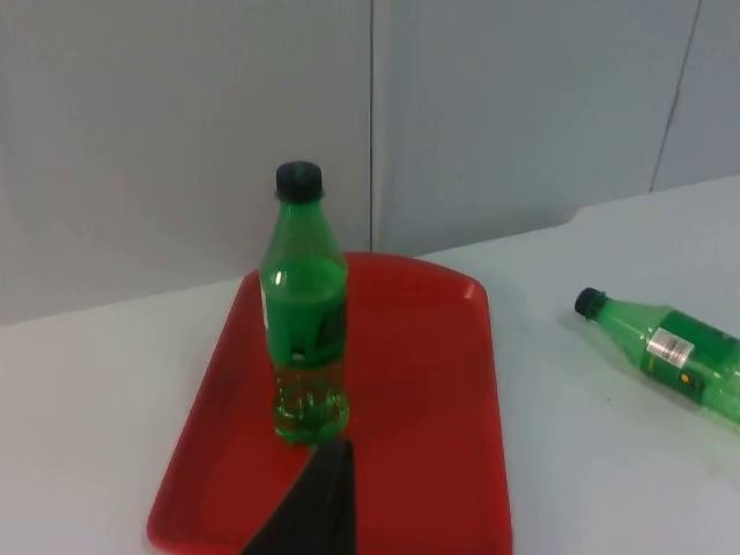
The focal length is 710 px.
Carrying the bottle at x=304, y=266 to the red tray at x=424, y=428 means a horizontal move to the right in the frame.
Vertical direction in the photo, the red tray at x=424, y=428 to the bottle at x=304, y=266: up.
